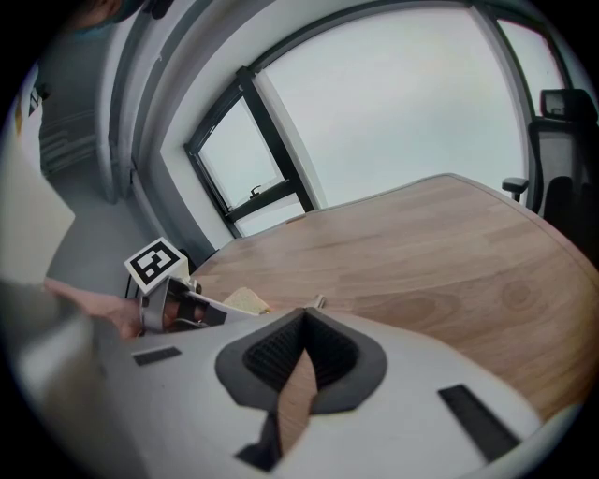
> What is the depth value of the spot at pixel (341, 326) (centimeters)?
7.5 cm
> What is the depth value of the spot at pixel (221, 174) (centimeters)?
115.0 cm
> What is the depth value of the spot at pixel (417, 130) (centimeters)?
53.2 cm
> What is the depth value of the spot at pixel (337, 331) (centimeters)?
7.1 cm
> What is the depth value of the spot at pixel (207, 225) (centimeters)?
115.7 cm
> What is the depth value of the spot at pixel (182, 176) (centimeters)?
100.1 cm
